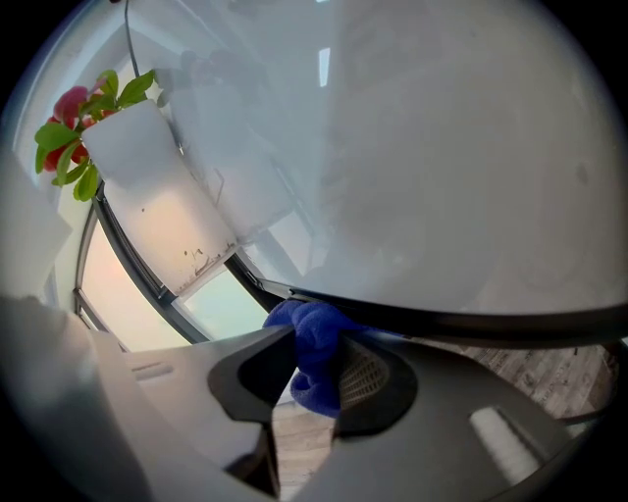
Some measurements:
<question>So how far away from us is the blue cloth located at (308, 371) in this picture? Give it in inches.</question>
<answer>3.5 in.</answer>
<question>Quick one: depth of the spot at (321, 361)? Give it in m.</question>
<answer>0.089 m.</answer>
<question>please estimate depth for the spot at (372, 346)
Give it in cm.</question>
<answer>6.7 cm.</answer>
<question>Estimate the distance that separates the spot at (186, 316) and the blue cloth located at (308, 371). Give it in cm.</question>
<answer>119.1 cm.</answer>
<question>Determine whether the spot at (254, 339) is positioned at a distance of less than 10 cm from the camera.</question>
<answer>Yes.</answer>
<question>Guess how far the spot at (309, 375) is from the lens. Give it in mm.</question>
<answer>89 mm.</answer>
